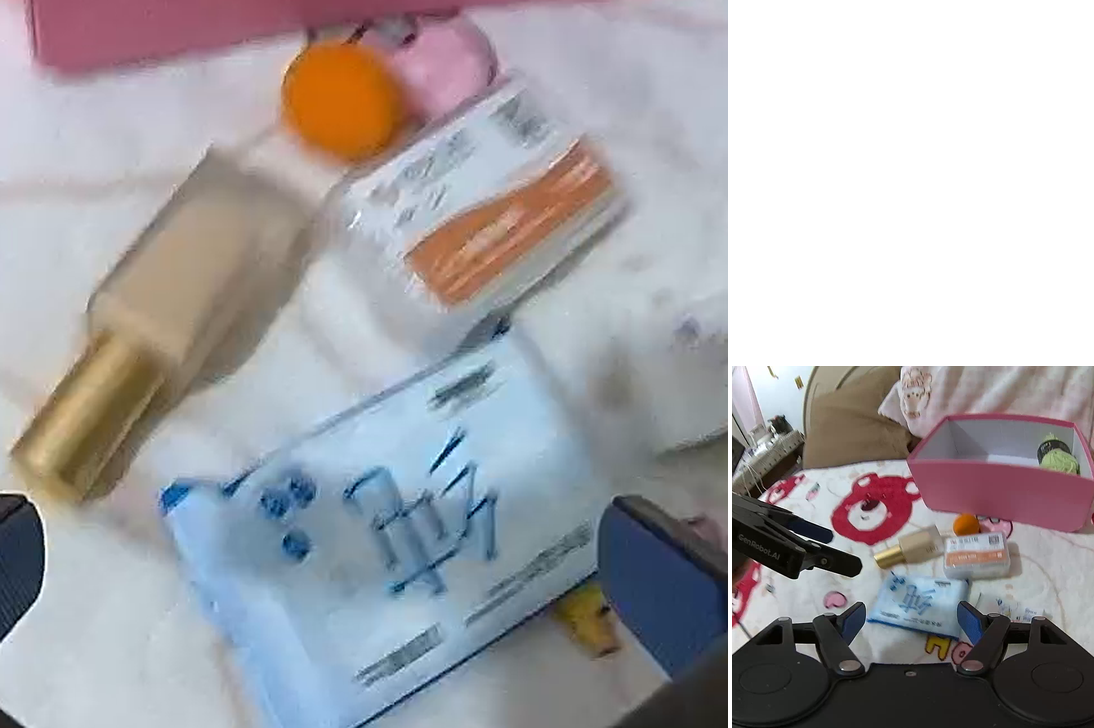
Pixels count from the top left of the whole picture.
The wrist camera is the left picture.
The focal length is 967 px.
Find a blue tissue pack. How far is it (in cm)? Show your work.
Position in the image: (389, 527)
Edge pixels: (340, 414), (466, 662)
Apparent span = √((466 − 340)² + (662 − 414)²) = 278 px
True span ≈ 7.7 cm
Distance = focal length × true span ÷ apparent span = 967 × 7.7 ÷ 278 = 26.8 cm
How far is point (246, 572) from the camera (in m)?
0.24
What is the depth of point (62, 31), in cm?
28.6
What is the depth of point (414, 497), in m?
0.26
